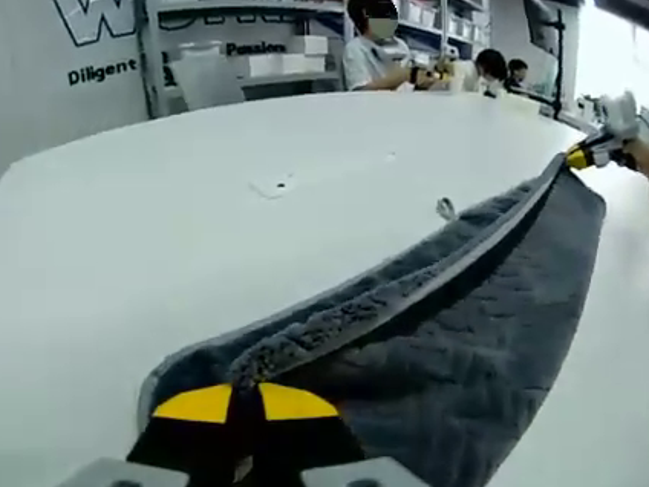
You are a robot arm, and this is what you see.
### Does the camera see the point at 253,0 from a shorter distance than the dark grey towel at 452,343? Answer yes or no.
no

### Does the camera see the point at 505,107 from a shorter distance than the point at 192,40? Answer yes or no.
yes

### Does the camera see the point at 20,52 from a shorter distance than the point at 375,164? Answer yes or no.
no

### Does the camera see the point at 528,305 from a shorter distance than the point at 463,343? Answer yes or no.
no

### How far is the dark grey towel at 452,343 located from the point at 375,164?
34cm

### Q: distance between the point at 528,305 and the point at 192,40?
289cm

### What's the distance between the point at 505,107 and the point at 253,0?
170cm

